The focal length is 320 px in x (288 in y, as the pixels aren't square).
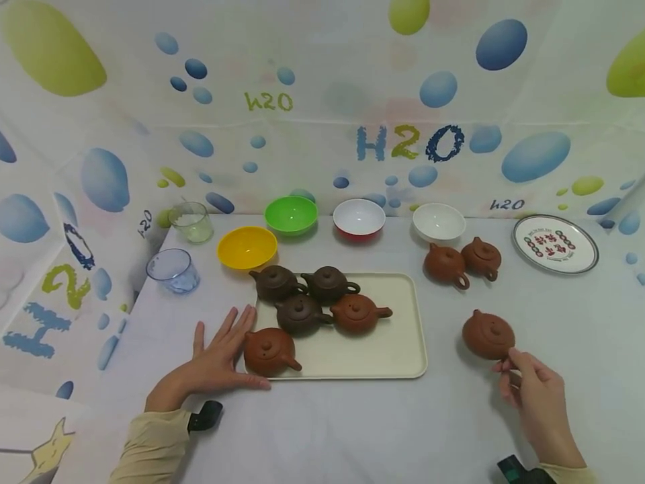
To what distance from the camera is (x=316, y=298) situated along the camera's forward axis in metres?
0.577

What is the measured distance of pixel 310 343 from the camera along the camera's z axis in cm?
56.4

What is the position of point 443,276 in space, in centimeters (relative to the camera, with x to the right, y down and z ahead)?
(23.9, 7.6, 61.4)

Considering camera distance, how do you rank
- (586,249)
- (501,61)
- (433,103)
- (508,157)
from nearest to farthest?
(501,61), (433,103), (508,157), (586,249)

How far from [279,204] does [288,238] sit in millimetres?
89

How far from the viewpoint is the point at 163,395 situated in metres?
0.432

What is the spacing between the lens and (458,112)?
1.730 ft

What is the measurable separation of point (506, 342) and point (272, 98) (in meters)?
0.567

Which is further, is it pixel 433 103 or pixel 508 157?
pixel 508 157

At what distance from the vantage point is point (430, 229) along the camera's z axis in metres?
0.676

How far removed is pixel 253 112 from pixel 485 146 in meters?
0.424

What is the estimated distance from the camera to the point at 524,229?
704mm

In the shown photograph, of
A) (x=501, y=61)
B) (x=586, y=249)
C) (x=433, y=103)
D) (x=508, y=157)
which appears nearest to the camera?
(x=501, y=61)

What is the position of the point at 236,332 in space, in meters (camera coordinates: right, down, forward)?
(-0.143, 0.168, 0.557)

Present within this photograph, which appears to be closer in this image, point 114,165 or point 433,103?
point 433,103

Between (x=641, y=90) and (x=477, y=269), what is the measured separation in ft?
1.338

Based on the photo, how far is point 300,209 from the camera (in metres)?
0.704

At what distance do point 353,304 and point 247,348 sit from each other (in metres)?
0.184

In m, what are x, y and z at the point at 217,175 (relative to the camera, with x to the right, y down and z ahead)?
(-0.209, -0.148, 0.669)

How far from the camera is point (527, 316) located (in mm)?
589

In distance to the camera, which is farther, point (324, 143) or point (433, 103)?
point (324, 143)

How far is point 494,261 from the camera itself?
617 mm

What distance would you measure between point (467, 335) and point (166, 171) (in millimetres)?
662
